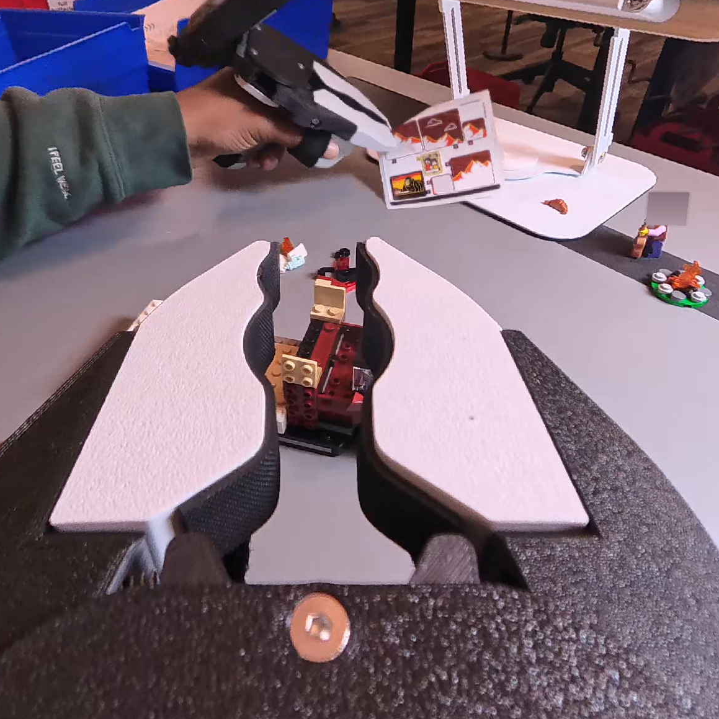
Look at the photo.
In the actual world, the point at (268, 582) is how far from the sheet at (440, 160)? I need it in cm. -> 33.4 cm.
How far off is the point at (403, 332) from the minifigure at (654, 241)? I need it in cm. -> 33.3 cm.
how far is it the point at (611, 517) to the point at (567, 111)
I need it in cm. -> 281.3 cm.
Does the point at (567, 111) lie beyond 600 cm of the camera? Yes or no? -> No.
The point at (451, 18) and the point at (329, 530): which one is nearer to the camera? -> The point at (329, 530).
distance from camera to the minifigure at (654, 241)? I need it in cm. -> 35.5 cm.
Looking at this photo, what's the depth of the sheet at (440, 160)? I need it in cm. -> 40.4 cm.
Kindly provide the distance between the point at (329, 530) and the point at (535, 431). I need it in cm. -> 16.6 cm.
